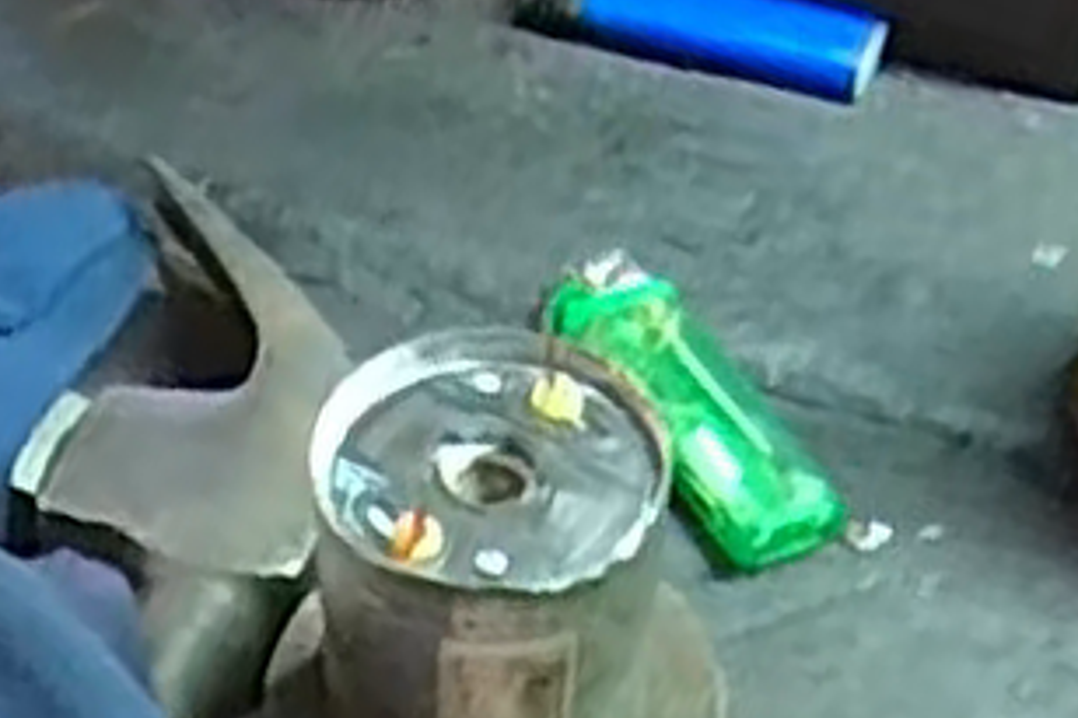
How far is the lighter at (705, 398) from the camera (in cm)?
41.3
